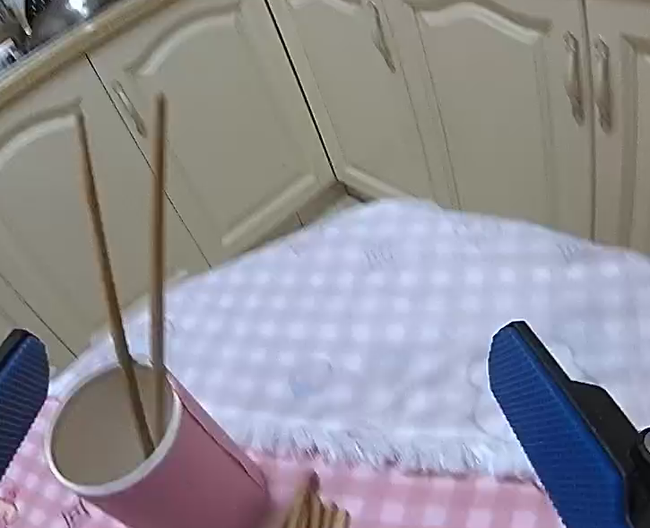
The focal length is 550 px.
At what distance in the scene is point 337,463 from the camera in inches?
12.62

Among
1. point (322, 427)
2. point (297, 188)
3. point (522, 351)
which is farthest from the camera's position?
point (297, 188)

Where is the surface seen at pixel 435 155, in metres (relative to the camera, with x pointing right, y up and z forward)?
(0.229, 0.218, 1.110)

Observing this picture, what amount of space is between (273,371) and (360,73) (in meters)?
0.88

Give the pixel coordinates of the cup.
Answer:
(167, 473)

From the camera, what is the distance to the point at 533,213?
97.1cm

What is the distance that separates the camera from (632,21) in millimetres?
550

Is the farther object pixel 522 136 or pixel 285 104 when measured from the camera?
pixel 285 104

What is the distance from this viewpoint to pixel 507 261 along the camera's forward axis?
0.38 m

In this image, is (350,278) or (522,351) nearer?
(522,351)

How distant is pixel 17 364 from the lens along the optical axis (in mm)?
96

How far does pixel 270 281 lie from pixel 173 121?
868 mm

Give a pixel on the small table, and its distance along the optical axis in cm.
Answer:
(445, 321), 36.5 cm

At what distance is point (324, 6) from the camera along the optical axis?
1033 millimetres

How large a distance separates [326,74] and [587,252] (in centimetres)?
98.0

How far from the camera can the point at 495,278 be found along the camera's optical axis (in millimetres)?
374

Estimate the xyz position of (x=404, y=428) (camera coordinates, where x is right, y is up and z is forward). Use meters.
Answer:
(0.048, -0.099, 0.320)

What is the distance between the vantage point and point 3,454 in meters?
0.09

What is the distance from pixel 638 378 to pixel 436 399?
12.5 centimetres
